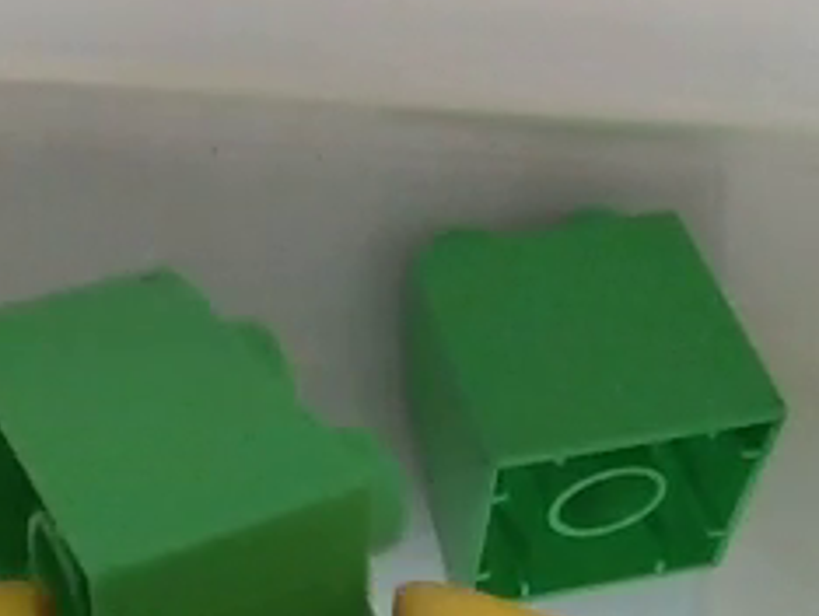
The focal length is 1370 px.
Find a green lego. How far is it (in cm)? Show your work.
Position in the image: (596, 400)
Edges: (565, 220), (625, 579)
Size in the image = sqrt((625 - 565)^2 + (579 - 220)^2) = 364 px
Real size ≈ 4.0 cm
Distance = focal length * real size / size in the image = 1370 * 4.0 / 364 = 15.1 cm
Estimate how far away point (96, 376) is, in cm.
9.2
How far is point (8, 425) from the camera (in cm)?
8.9
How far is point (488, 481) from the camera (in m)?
0.14
